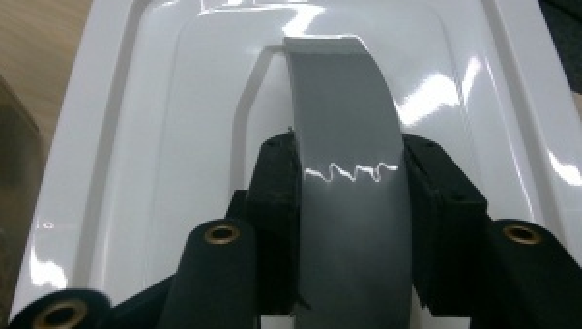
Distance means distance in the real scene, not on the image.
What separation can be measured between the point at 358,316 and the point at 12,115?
293 mm

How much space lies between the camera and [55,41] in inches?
14.38

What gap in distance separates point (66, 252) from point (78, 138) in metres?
0.04

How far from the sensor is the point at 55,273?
10.2 cm

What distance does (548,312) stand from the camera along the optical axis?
5.2cm

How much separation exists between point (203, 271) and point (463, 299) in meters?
0.04

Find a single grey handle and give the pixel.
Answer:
[347, 128]

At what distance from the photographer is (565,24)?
48.20 inches

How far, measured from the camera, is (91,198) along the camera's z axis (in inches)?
4.57

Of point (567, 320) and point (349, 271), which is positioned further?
point (349, 271)

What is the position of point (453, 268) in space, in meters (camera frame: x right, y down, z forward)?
(0.028, 0.018, 0.073)

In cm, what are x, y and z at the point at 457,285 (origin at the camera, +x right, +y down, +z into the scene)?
(2.9, 2.1, 7.4)

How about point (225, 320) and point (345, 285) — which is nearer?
point (225, 320)

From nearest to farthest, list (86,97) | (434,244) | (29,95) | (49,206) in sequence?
(434,244) < (49,206) < (86,97) < (29,95)

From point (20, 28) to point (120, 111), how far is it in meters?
0.31

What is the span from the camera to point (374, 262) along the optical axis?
0.08 meters

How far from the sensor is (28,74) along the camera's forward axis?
0.35 metres

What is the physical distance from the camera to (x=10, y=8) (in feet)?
1.26
